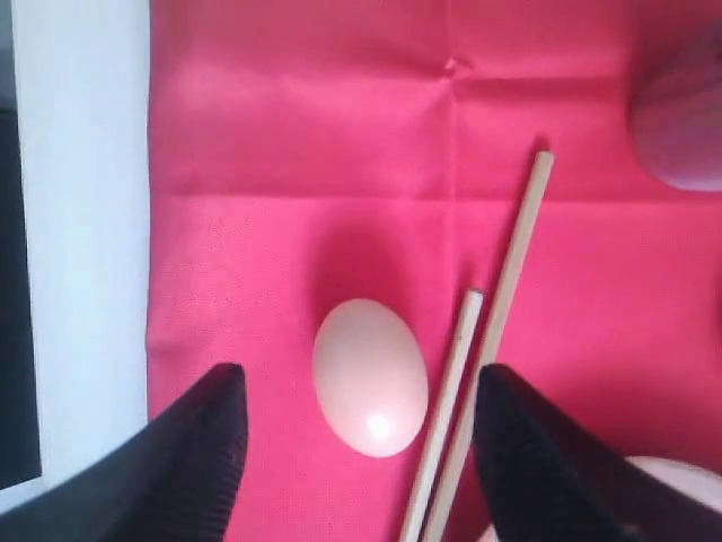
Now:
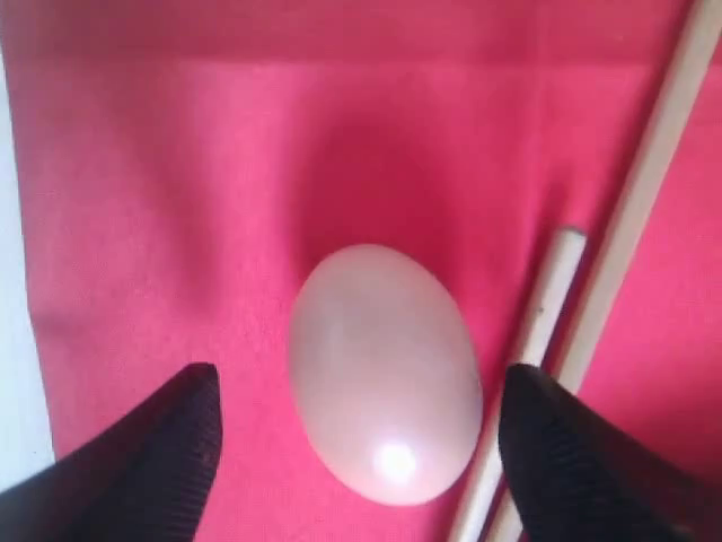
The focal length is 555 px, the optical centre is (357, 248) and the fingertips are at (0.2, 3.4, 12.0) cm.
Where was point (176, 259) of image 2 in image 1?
[243, 307]
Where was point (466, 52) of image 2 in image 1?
[412, 192]
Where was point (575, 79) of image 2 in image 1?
[472, 207]
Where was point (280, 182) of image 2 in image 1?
[306, 263]
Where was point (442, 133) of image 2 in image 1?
[400, 236]
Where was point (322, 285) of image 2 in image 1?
[334, 322]
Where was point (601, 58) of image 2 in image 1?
[485, 196]
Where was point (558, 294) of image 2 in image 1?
[470, 328]
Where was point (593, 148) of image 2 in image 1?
[484, 245]
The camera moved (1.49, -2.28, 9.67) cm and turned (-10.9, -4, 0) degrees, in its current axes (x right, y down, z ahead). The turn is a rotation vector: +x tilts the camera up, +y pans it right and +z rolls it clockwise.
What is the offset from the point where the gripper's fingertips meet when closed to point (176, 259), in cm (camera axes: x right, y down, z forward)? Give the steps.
Same point in image 1: (243, 307)
Lens distortion: small
Without the rotation = (243, 307) rotated by (10.9, 4, 0) degrees = (283, 201)
Disparity in x = 283 - 176 = 107 px
Pixels from centre = 283 - 357 = -74 px
Depth = (focal length * move right - pixels from centre * move ahead) / disparity = (555 * 1.49 - (-74) * 9.67) / 107 = (826.95 - (-715.58)) / 107 = 1542.53 / 107 = 14.4 cm
Right of the camera = (x - centre x) * depth / focal length = (176 - 357) * 14.4 / 555 = -4.7 cm
Down from the camera = (y - centre y) * depth / focal length = (259 - 248) * 14.4 / 555 = 0.3 cm
Offset = (right, down, depth) - fingertips = (-4.7, 0.3, 14.4) - (0.2, 3.4, 12.0) = (-4.9, -3.1, 2.4) cm
If I closed now, would that point be between the fingertips? no
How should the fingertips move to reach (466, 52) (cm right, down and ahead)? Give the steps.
Same point in image 1: (412, 192)
Lens distortion: small, but the shift is too small to rely on once the turn is undone
Depth by eye: about 13.1 cm
Right of the camera = (x - centre x) * depth / focal length = (466 - 357) * 13.1 / 555 = 2.6 cm
Down from the camera = (y - centre y) * depth / focal length = (52 - 248) * 13.1 / 555 = -4.6 cm
Offset = (right, down, depth) - fingertips = (2.6, -4.6, 13.1) - (0.2, 3.4, 12.0) = (2.4, -8.0, 1.1) cm
If I closed now, would that point be between the fingertips? no
